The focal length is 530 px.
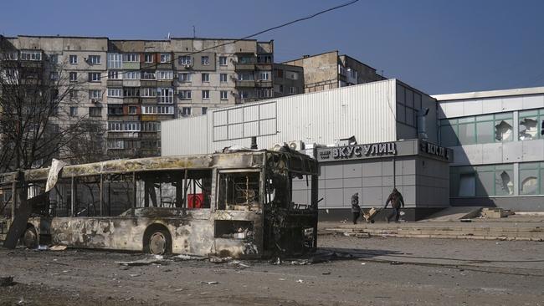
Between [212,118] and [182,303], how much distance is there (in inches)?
1457

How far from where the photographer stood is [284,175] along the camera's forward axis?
13.8 metres

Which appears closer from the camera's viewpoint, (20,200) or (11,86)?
(20,200)

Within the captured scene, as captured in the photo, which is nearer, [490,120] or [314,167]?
[314,167]

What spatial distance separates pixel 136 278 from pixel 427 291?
5.43m

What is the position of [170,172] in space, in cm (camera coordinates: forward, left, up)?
(1465, 281, -54)

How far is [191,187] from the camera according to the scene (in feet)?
47.4

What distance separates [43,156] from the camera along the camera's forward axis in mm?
35062

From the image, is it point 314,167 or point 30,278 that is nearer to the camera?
point 30,278

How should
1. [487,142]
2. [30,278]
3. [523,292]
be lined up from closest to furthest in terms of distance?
[523,292] → [30,278] → [487,142]

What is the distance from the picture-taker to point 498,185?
124ft

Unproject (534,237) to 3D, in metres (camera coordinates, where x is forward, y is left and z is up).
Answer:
(18.53, -9.17, -2.97)

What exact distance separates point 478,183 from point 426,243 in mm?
21497

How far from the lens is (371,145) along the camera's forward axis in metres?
31.7

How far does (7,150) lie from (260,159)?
24.4 metres

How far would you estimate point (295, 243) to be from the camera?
1396 centimetres

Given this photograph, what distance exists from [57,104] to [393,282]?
30.5m

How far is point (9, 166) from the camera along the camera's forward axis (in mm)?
35750

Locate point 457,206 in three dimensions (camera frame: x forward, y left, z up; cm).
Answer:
(3872, -1354, -388)

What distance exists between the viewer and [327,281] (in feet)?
32.7

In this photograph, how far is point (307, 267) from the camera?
12.5 meters

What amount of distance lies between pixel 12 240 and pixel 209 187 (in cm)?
789

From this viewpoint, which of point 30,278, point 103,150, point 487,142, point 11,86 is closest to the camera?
point 30,278
